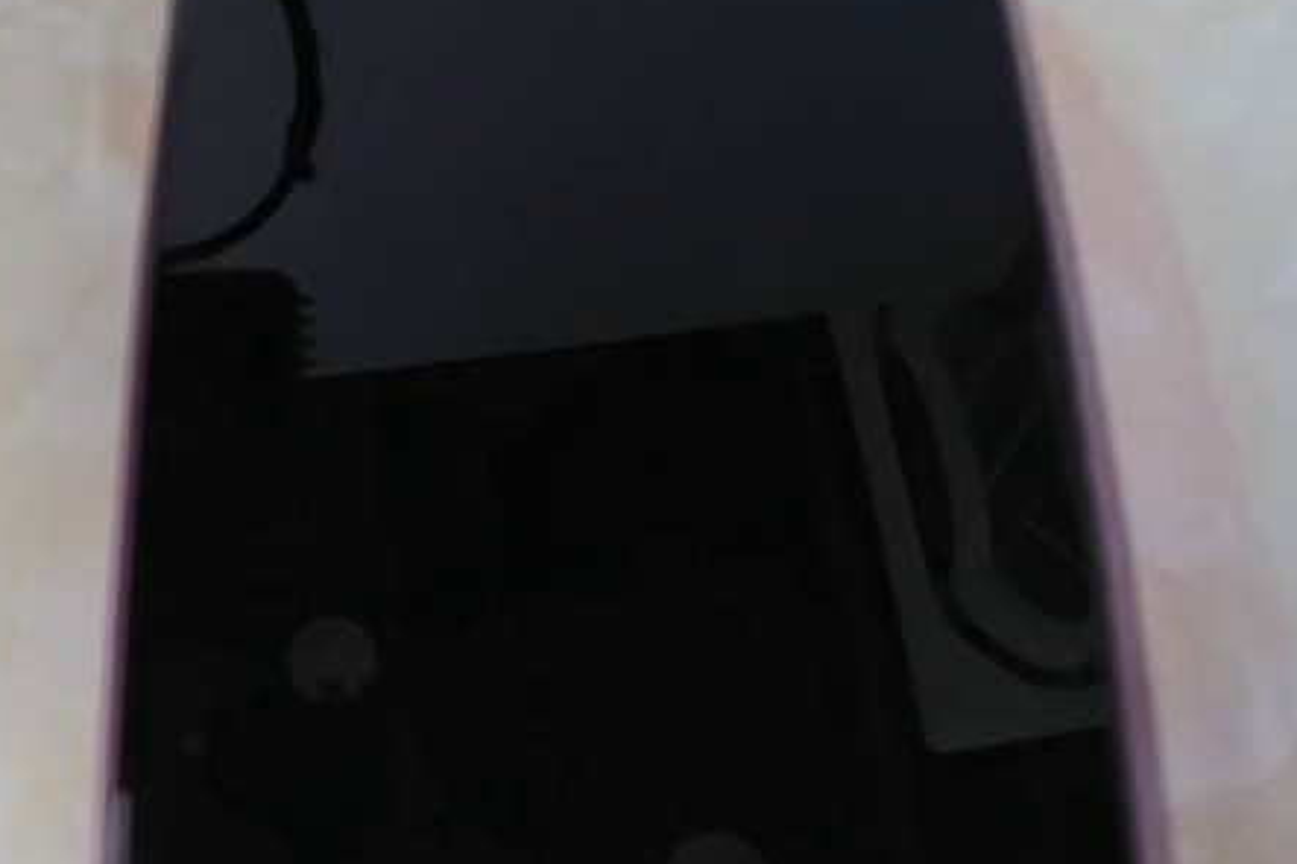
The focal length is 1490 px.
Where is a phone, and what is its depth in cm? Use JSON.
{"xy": [639, 850], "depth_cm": 10.0}
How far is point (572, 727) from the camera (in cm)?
10.3
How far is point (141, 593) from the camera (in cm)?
11.1
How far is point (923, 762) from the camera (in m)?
0.10
